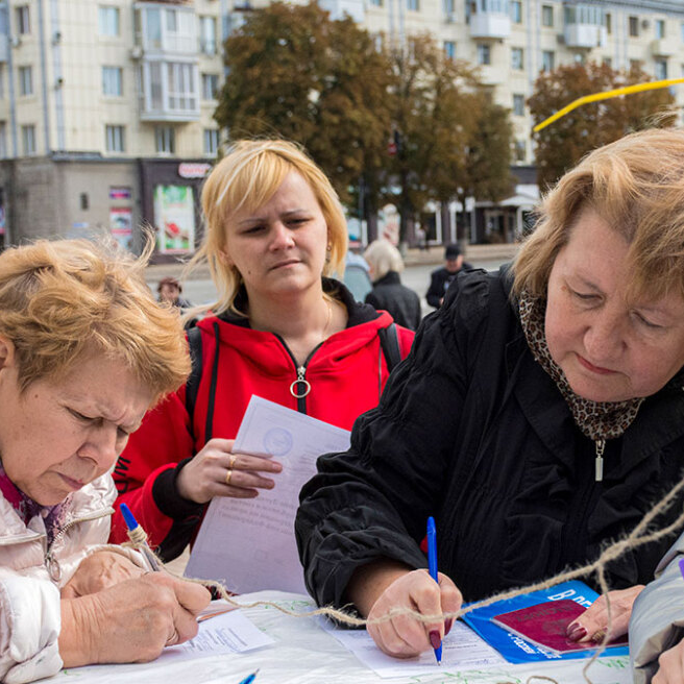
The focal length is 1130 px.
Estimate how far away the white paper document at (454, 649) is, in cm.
146.5
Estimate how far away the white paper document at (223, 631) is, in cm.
156.0
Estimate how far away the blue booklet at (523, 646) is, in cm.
157.4
